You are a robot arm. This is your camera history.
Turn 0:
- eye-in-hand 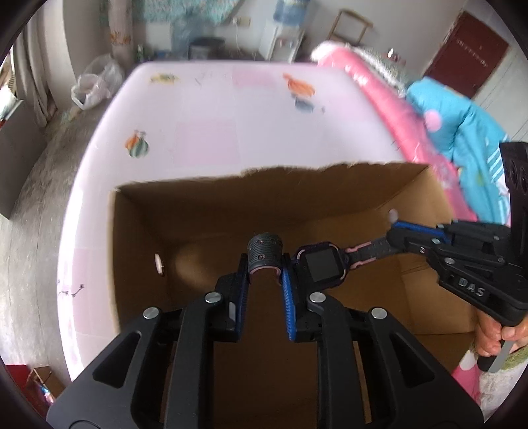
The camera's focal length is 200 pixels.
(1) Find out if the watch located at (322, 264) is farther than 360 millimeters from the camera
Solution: no
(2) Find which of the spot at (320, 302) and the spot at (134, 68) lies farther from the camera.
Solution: spot at (134, 68)
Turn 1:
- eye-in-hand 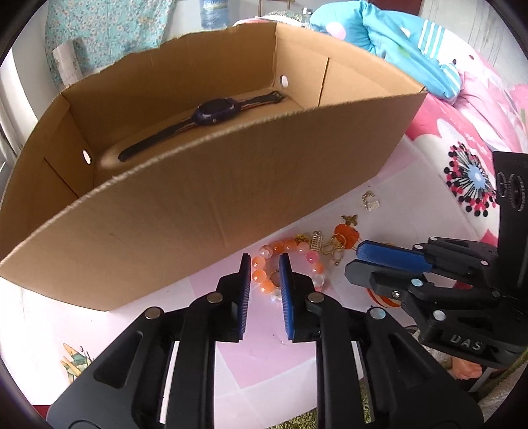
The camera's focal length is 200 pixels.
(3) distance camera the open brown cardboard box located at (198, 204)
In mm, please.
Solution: 76
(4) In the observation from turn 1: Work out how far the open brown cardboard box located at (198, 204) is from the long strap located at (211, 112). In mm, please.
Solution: 187
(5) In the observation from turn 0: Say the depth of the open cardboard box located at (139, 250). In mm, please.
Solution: 119
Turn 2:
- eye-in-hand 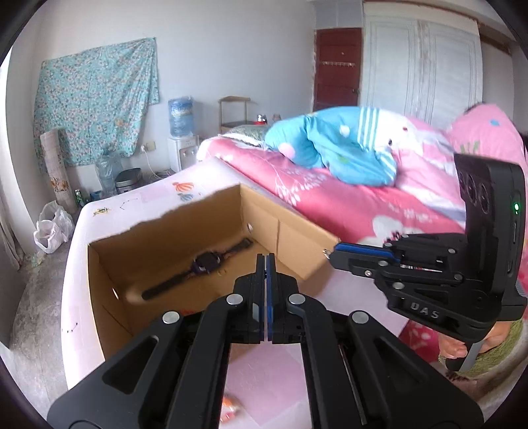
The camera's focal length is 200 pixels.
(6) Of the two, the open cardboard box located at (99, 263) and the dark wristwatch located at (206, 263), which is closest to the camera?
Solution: open cardboard box
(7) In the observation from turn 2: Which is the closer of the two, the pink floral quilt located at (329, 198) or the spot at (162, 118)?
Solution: pink floral quilt located at (329, 198)
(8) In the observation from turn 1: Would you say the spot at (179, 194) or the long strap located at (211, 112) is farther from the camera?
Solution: long strap located at (211, 112)
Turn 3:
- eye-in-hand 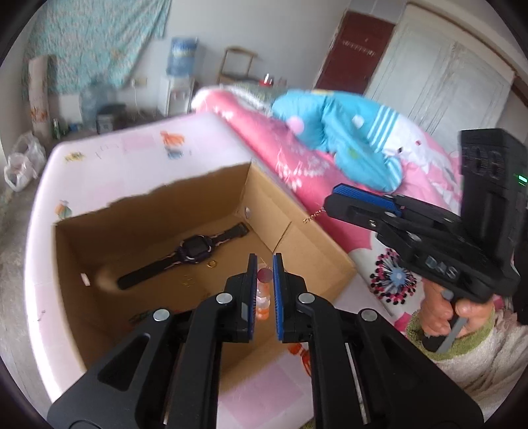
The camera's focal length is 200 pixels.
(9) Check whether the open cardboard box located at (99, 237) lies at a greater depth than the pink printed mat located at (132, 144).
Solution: no
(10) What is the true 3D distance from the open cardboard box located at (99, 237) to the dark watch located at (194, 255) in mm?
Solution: 143
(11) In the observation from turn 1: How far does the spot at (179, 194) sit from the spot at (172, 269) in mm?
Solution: 73
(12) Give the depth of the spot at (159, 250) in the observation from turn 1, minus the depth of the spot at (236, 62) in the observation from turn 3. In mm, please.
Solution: -1669
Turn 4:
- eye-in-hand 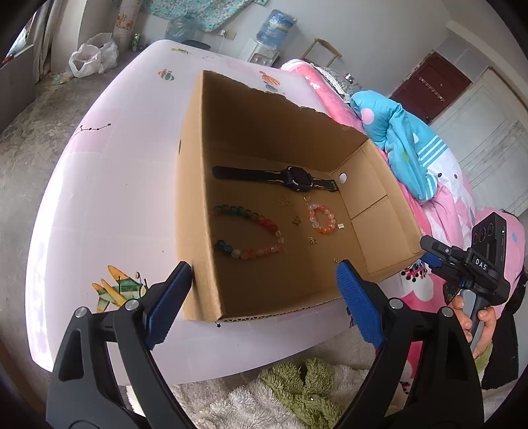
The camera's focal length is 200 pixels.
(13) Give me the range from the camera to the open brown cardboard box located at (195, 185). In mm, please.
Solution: 117
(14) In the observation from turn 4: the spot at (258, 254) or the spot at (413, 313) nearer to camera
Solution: spot at (413, 313)
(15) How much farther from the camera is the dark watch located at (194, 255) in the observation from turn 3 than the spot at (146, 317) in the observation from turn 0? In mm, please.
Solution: 222
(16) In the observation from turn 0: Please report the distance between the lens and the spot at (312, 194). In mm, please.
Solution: 170
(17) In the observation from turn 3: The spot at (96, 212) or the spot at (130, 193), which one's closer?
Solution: spot at (96, 212)
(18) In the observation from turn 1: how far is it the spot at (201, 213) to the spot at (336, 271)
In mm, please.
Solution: 115
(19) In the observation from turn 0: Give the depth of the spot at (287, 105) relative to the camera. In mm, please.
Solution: 338
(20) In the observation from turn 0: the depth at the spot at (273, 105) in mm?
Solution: 330
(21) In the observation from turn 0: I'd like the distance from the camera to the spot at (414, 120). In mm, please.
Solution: 408
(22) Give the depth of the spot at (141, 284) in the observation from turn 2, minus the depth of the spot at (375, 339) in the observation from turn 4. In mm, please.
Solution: 237
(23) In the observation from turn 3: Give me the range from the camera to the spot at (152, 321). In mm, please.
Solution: 60
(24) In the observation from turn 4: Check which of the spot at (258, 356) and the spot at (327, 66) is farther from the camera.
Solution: spot at (327, 66)
